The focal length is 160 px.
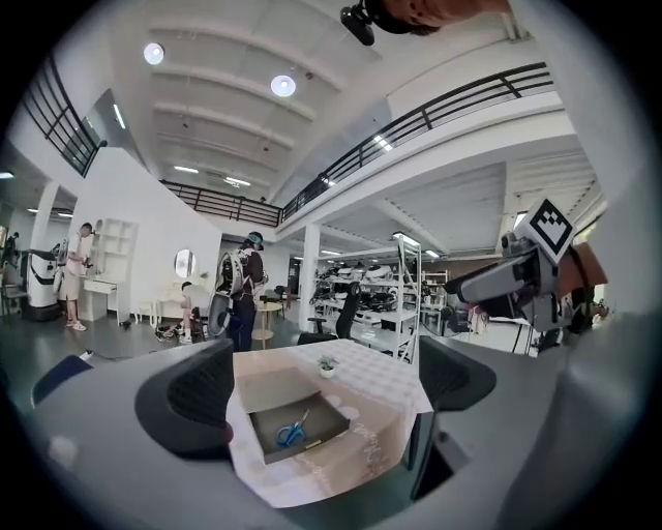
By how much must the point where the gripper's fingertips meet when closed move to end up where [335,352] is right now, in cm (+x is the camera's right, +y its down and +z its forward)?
(1.5, 46.1, 72.5)

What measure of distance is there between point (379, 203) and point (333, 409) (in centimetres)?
271.4

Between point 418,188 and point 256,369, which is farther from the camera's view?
point 418,188

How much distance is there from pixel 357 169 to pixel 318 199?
963 millimetres

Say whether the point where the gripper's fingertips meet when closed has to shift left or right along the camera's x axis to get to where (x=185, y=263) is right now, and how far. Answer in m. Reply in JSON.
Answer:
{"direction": "left", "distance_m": 2.994}

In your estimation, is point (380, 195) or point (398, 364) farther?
point (380, 195)

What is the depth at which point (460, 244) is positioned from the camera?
465.6 cm

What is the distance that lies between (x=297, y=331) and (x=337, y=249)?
4.015 m

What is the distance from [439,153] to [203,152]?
26.691 ft

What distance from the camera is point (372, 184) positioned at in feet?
6.635

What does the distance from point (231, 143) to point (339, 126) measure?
457.8 centimetres

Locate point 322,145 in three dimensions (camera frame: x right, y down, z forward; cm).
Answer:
(-27.2, -341.5, 385.2)

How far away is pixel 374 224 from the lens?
3.802 m

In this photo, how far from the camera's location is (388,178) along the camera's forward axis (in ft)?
5.968

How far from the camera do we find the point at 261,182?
7058 mm

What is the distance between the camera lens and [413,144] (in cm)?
144.2

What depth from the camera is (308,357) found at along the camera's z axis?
750mm

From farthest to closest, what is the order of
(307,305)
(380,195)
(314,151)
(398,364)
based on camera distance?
(314,151)
(307,305)
(380,195)
(398,364)

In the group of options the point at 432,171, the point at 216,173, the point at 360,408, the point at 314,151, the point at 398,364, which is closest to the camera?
the point at 360,408

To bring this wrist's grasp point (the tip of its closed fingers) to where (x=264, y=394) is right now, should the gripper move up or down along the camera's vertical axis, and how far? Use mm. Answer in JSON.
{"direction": "down", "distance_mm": 346}

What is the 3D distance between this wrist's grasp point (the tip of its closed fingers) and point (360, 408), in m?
0.508

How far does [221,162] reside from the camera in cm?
538.7

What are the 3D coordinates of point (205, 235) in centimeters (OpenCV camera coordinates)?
(-270.0, -61.1, 277.8)

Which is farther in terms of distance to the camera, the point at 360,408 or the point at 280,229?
the point at 280,229

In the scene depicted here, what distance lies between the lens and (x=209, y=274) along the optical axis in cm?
281.3

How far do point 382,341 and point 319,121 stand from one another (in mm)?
5889

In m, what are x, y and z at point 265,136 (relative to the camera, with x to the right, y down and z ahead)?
(-2.409, -4.655, 4.477)
